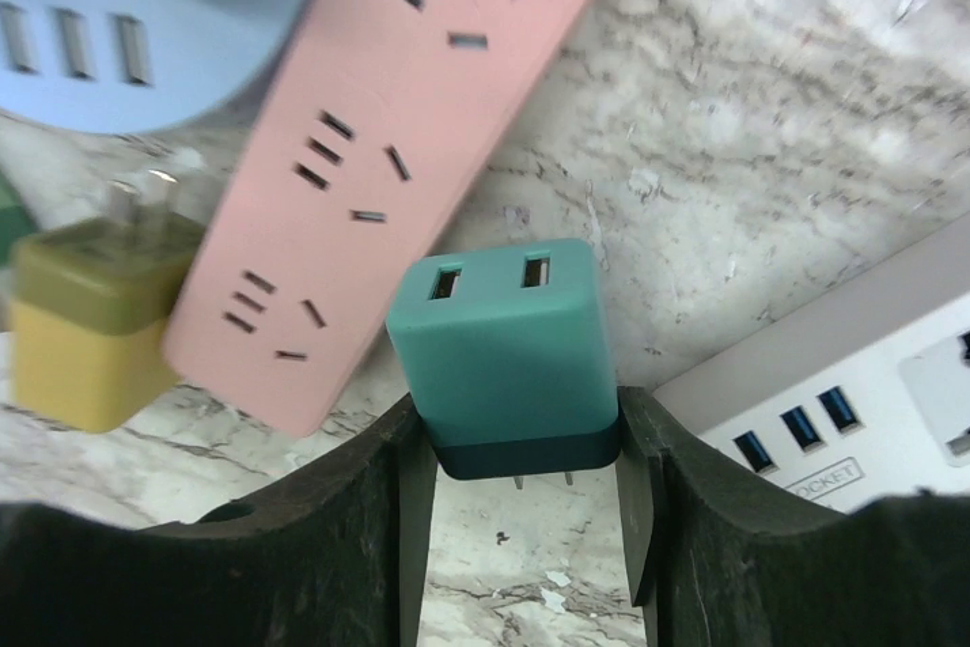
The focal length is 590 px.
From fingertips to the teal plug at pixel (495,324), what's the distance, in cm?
4.8 centimeters

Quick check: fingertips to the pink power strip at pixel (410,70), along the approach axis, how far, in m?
0.031 meters

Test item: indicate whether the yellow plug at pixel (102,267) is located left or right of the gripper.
left

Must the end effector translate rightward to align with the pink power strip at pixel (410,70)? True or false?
false

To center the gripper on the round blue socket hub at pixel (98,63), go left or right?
left

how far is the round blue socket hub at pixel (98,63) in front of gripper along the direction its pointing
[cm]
3.6 centimeters

